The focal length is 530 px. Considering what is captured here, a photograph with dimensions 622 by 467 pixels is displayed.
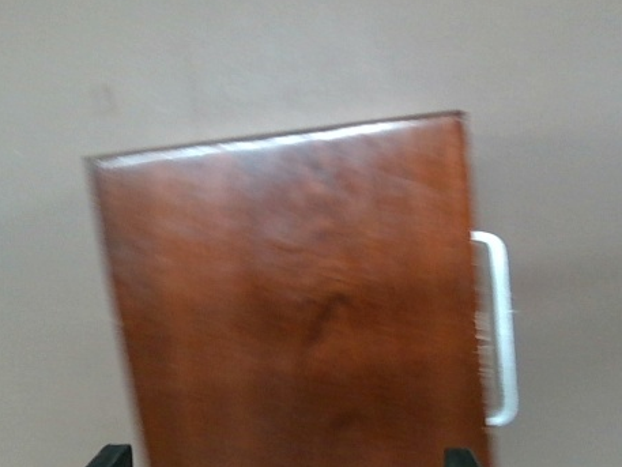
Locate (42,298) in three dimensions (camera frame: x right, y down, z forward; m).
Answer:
(-0.294, 0.072, 0.580)

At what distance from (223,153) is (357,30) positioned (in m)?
0.27

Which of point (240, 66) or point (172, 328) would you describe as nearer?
point (172, 328)

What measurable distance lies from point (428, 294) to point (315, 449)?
0.14 m

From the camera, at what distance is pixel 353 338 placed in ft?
1.21

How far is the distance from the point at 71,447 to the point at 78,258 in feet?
0.72

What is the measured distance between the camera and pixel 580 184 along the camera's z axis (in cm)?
56.5

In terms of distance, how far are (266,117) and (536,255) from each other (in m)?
0.33

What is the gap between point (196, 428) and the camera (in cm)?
37.5

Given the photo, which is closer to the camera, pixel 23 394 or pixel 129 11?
pixel 129 11

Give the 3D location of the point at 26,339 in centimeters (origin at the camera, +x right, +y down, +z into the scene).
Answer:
(-31.6, 11.8, 58.4)

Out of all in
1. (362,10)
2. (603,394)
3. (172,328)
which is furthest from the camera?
(603,394)

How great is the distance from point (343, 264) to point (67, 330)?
0.38 m

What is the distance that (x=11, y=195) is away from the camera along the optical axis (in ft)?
1.86

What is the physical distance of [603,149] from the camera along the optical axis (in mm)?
561

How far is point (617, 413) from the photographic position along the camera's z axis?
59.2 cm

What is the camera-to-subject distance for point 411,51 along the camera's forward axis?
553 millimetres

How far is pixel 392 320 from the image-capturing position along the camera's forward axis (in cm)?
36.7

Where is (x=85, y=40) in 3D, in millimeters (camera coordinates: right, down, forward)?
(-231, -197, 552)

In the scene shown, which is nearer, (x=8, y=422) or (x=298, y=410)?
(x=298, y=410)

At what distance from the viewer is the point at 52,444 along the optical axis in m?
0.59

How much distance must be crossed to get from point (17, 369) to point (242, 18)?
0.46m

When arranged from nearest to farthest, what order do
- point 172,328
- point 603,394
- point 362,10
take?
point 172,328
point 362,10
point 603,394
